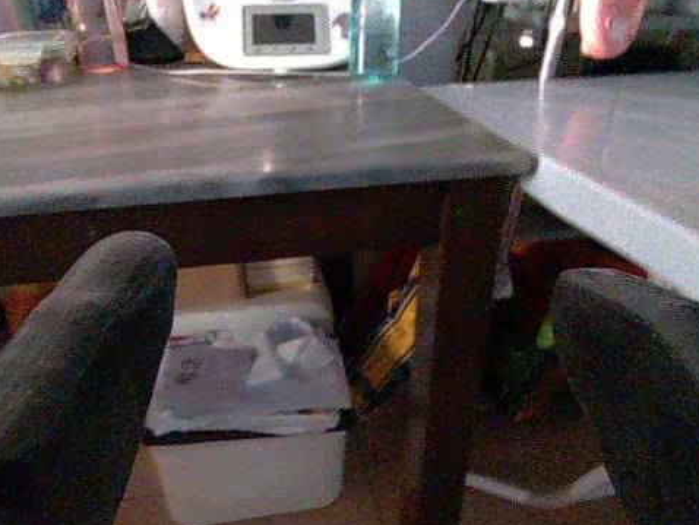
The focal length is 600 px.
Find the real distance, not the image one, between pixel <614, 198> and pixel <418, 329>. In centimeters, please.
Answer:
28.4 cm
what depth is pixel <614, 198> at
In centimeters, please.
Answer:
45.2 cm
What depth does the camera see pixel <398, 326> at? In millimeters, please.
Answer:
1011 mm
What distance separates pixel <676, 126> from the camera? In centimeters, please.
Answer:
62.6 cm
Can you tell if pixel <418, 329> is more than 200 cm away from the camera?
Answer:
no
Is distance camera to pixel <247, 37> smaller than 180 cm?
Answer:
yes
